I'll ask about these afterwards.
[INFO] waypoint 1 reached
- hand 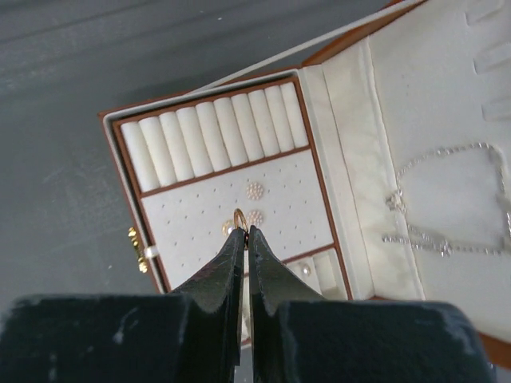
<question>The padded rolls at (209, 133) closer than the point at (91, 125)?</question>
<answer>yes</answer>
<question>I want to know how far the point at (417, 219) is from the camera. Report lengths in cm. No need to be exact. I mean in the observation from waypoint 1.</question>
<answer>23cm</answer>
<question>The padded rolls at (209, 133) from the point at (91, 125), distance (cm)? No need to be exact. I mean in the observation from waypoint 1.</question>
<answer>13cm</answer>
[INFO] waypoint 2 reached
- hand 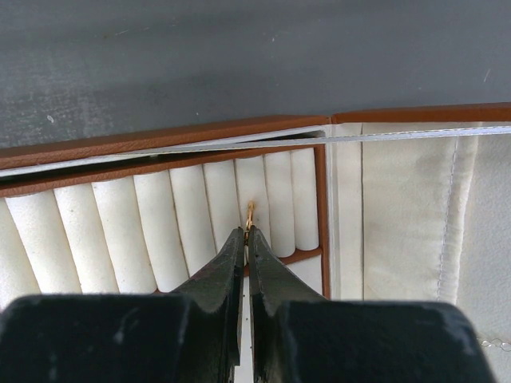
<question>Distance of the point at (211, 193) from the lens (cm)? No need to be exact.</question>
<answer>14cm</answer>
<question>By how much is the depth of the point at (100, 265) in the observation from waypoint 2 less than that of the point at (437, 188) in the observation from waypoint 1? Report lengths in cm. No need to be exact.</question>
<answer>8cm</answer>
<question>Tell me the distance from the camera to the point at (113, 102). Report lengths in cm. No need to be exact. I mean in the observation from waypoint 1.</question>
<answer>30cm</answer>
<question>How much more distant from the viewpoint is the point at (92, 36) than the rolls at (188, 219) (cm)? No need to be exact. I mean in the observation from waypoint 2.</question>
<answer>2cm</answer>
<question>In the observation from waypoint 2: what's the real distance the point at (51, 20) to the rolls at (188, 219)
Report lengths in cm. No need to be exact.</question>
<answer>12cm</answer>
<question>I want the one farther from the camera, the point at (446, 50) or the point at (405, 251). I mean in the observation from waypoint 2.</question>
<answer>the point at (446, 50)</answer>
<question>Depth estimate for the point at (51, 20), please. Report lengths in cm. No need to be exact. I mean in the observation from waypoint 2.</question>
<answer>16cm</answer>
